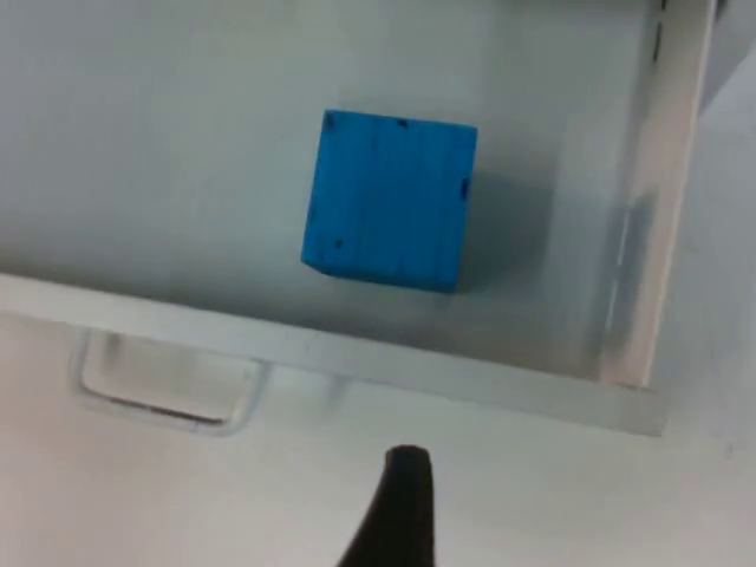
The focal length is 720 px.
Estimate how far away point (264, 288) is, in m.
0.301
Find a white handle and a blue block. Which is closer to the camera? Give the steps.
White handle: at (111, 404), depth ≈ 29.7 cm
Blue block: at (386, 215), depth ≈ 22.4 cm
Comparison: 22.4 < 29.7
Closer to the camera: blue block
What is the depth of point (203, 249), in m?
0.309
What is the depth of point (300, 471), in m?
0.285
